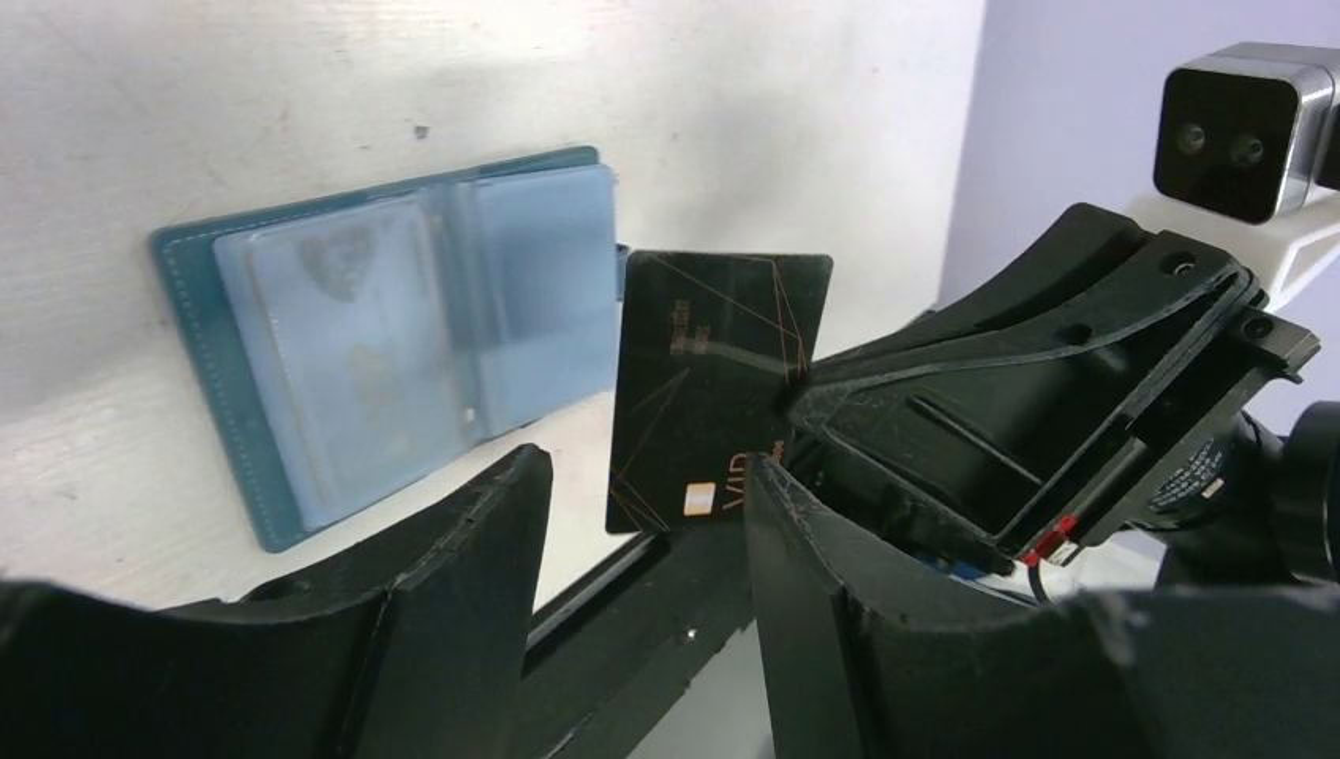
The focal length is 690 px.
How long is the card holder @ (397, 312) at its longest point?
1. 0.214m
2. 0.460m
3. 0.146m
4. 0.314m
3

Do you know how wide the card holder @ (397, 312) is?
1. 0.097m
2. 0.178m
3. 0.599m
4. 0.326m
1

Of the card holder @ (397, 312) and the dark card @ (722, 312), which has the smaller depth?
1. the card holder
2. the dark card
2

So how far is the dark card @ (722, 312) from the card holder @ (397, 312)?
1. 0.054m
2. 0.112m
2

